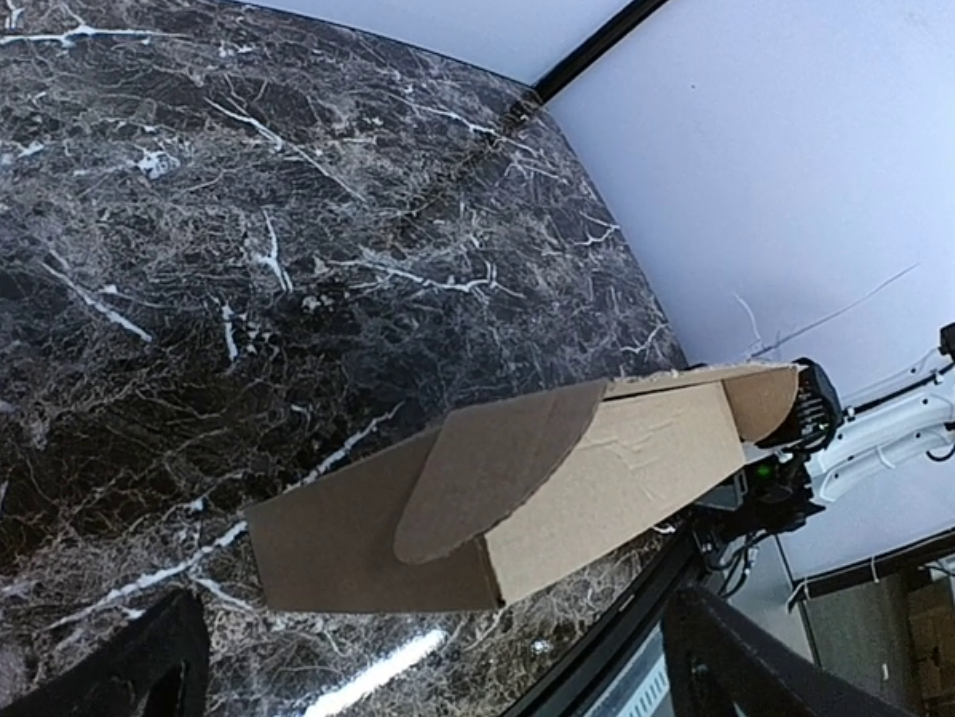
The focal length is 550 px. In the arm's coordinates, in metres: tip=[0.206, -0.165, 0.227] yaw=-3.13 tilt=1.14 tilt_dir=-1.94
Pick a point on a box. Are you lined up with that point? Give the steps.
Box: pixel (604, 470)
Going straight down, the gripper lands at: (177, 626)
Offset right in the image ~ 0.110 m
Offset up in the image ~ 0.063 m
Image right, in the arm's axes = (cos(yaw), sin(yaw)) = (cos(-3.13), sin(-3.13)) = (-1.000, -0.012)
Image up, in the arm's axes = (-sin(yaw), cos(yaw)) = (0.012, -1.000)
Move = offset right * image right + offset up * image up = 0.110 * (-1.000, -0.012) + 0.063 * (0.012, -1.000) = (-0.109, -0.064) m
New position = tip + move = (0.206, -0.165) + (-0.109, -0.064) = (0.097, -0.229) m
Distance to move = sqrt((-0.109)**2 + (-0.064)**2) = 0.126 m
Lined up (within 0.02 m)? 0.126 >= 0.02, so no
